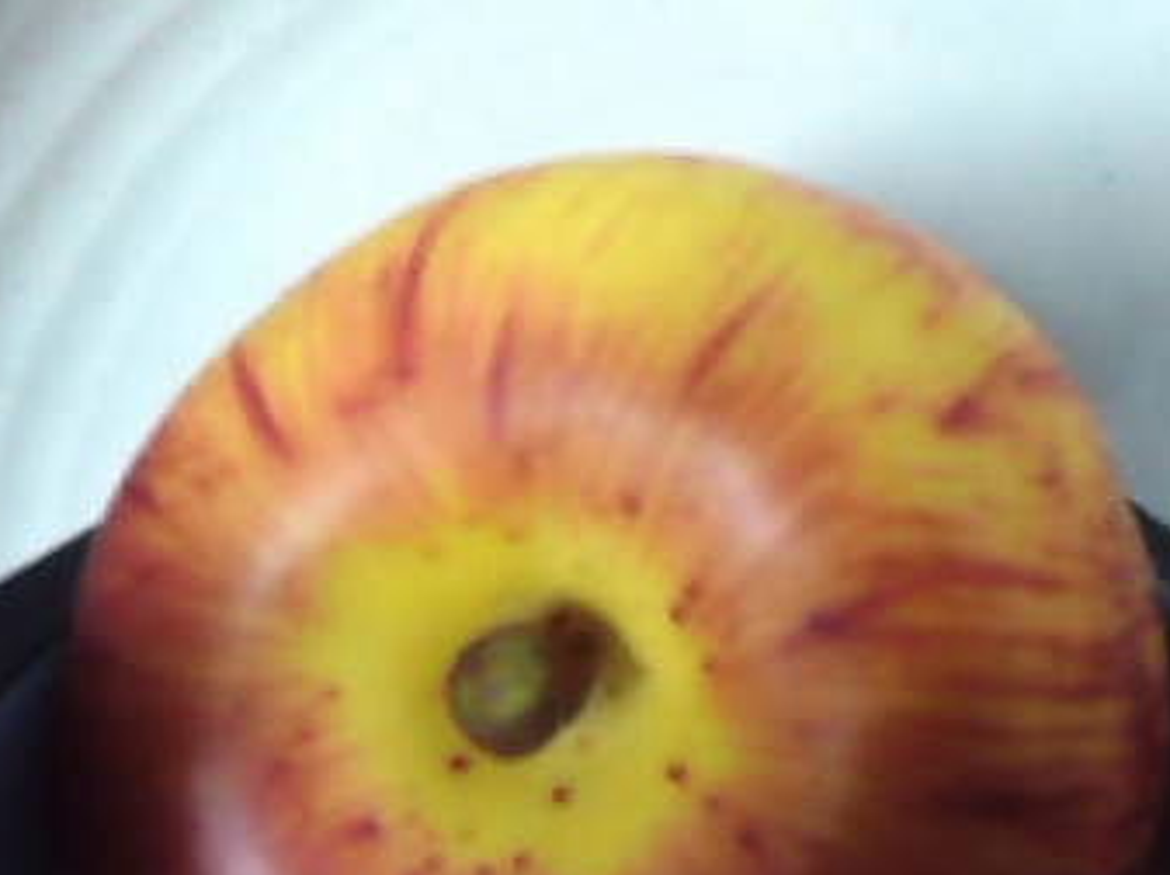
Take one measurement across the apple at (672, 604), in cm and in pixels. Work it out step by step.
Real size ≈ 6.4 cm
Endpoints: (81, 604), (1154, 604)
Size in the image = 1154 - 81 = 1073 px
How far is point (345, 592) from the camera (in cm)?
8.5
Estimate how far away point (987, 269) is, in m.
0.16
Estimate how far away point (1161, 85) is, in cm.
16.3
